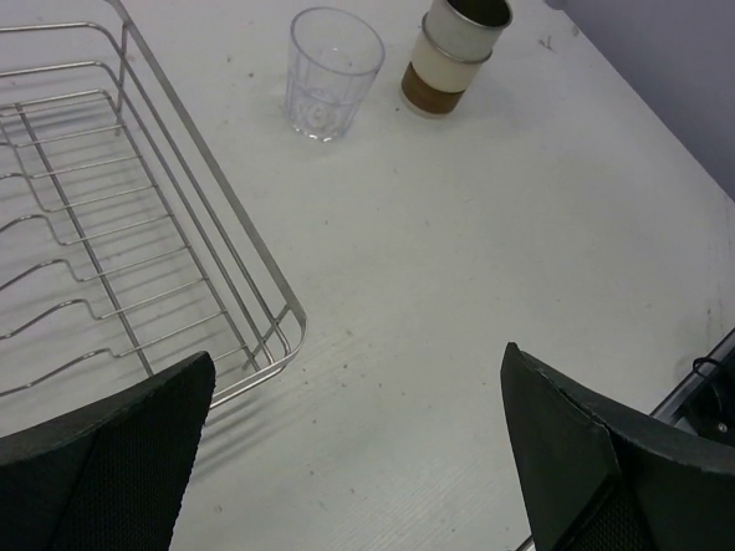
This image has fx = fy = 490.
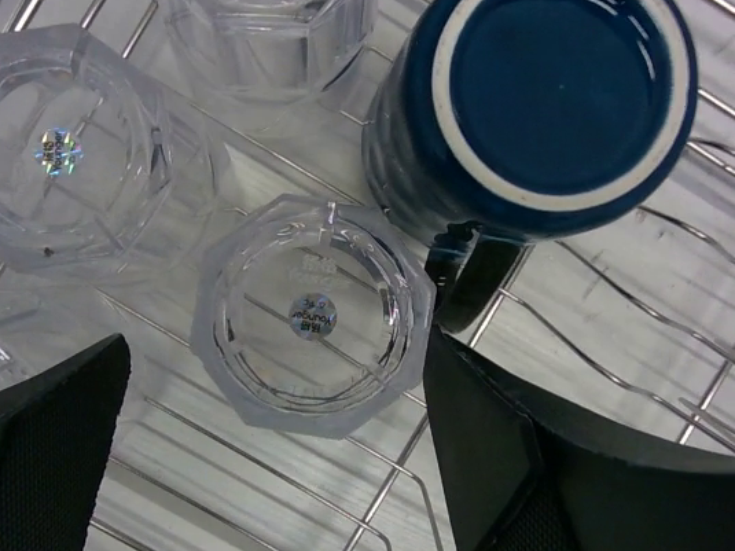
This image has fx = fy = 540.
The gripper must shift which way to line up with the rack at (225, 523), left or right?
left
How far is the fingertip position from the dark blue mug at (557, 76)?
0.112 m
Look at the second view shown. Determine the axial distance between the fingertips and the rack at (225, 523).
0.006 m
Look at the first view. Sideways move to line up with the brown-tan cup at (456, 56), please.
right 0.082 m
